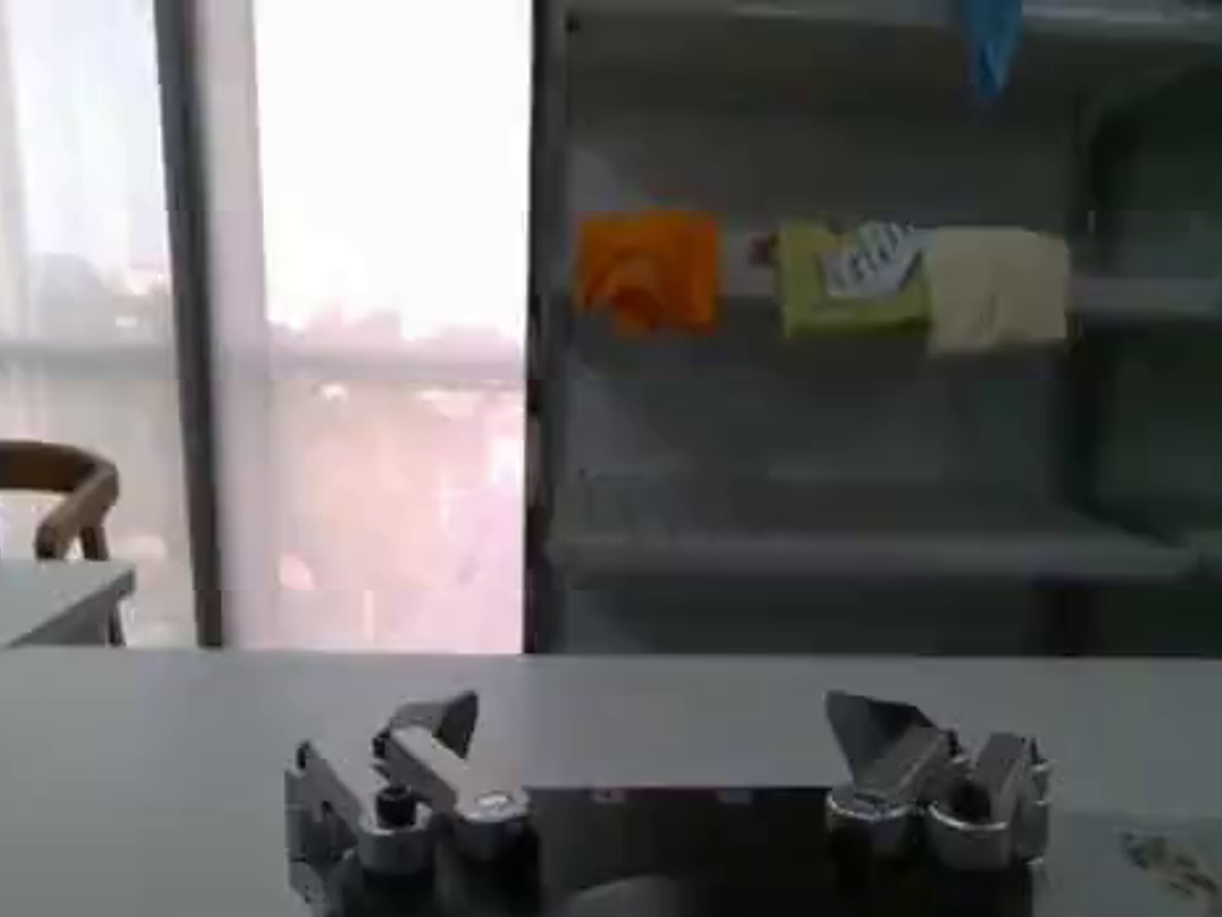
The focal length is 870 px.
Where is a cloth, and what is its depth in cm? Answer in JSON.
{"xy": [996, 267], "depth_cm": 112.0}
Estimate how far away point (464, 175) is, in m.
1.631
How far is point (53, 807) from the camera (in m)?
0.424
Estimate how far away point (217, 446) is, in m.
1.755
